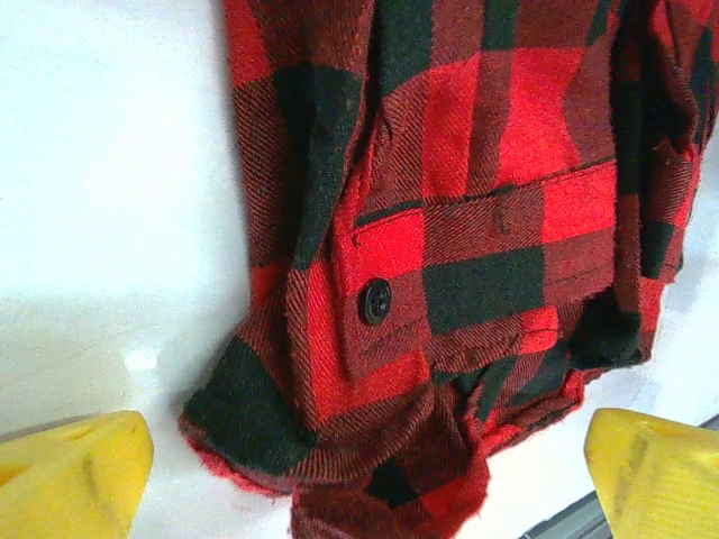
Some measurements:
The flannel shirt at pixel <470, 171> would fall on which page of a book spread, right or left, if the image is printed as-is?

right

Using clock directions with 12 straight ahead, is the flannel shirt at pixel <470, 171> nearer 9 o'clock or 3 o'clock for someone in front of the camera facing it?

9 o'clock

